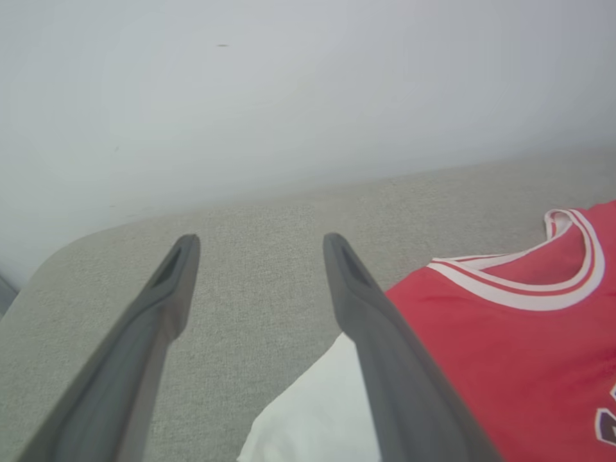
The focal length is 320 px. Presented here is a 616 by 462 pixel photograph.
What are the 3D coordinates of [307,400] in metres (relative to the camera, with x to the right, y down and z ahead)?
(-0.001, 0.115, 0.214)

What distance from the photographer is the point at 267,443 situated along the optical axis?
0.645 ft

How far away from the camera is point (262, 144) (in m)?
0.514

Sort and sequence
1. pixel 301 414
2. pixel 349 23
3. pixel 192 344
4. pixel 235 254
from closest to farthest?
pixel 301 414 < pixel 192 344 < pixel 235 254 < pixel 349 23

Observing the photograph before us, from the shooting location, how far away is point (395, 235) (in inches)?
12.97

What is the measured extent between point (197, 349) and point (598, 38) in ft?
2.281

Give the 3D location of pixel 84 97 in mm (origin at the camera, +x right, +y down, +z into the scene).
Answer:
(-333, -200, 419)

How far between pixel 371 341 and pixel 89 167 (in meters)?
0.588

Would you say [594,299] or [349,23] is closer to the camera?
[594,299]

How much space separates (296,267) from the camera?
1.000 feet

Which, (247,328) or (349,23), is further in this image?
(349,23)

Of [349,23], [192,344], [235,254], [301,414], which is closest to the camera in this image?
[301,414]

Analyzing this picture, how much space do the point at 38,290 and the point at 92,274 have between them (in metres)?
0.069

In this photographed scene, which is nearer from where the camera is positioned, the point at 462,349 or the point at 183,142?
the point at 462,349

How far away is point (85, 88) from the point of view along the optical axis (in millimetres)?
413

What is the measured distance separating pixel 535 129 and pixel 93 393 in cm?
70.6

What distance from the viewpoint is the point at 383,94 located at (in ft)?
1.610

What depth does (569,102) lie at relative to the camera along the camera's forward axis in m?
0.548

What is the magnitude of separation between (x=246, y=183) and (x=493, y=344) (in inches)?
17.20

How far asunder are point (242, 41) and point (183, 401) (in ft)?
1.407

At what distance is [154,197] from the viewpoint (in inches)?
21.66

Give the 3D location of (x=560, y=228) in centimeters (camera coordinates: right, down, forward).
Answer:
(23.7, -0.2, 31.6)

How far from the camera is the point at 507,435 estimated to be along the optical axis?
0.194 m
